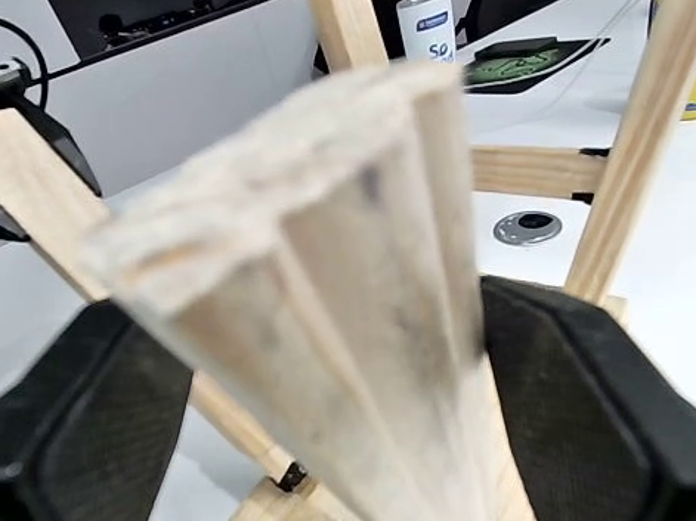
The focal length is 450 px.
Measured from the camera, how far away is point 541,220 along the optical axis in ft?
1.394

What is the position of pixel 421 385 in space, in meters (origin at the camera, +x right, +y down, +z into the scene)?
(0.014, 0.023, 0.083)

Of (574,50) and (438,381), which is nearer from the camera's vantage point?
(438,381)

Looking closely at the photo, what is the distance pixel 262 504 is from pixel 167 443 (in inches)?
7.91

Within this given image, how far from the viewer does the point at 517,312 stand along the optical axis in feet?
0.252

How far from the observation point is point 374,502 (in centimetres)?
8.8

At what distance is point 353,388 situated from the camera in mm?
74

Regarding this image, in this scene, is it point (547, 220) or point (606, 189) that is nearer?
point (606, 189)

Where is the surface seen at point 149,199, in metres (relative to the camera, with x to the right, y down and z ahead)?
(-0.032, -0.010, 0.072)

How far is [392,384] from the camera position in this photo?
7.8cm

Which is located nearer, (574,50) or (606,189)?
(606,189)

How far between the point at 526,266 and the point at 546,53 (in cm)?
67.8

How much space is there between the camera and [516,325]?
7.7 cm

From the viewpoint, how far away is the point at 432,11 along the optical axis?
0.713 metres

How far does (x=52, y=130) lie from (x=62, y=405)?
9.52 inches

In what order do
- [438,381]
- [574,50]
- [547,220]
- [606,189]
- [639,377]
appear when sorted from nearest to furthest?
[639,377]
[438,381]
[606,189]
[547,220]
[574,50]

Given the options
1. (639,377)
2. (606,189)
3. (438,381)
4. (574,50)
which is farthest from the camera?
(574,50)

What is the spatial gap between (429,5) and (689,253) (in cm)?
54.7

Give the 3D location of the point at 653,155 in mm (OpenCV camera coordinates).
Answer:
(108, -37, 165)

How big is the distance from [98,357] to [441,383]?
60 millimetres

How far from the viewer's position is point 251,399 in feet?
0.213

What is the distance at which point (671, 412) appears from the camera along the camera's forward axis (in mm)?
56
